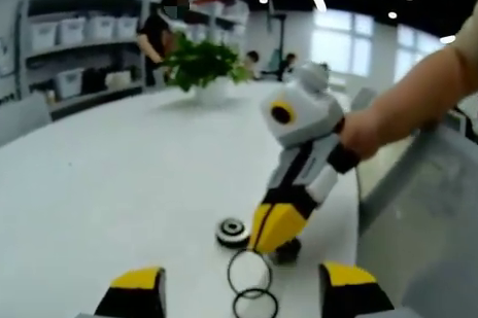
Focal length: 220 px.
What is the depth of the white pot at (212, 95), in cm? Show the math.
Physical size ~ 14.3 cm
Edge pixels: (196, 100), (227, 88)
Size in pixels = sqrt((227 - 196)**2 + (100 - 88)**2) = 33 px
Distance = focal length * physical size / size in pixels = 220 * 14.3 / 33 = 95.3 cm
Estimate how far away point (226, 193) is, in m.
0.36
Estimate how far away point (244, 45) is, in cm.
458.4
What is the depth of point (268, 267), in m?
0.22
